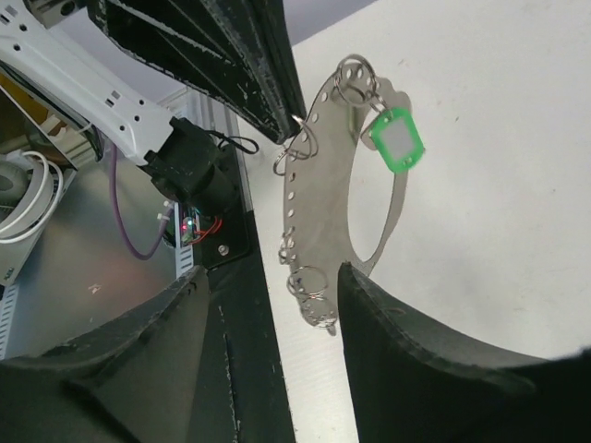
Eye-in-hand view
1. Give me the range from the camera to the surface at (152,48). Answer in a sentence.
It's 15.3 cm away.
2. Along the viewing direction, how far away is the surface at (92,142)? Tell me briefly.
Close to 74.9 cm.
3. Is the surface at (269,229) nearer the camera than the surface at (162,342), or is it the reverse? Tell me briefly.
The surface at (162,342), I think.
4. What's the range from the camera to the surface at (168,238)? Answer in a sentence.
I'd say 57.3 cm.
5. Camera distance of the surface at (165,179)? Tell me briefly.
Depth: 46.2 cm.
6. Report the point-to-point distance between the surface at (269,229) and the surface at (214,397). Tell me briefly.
Just about 20.5 cm.
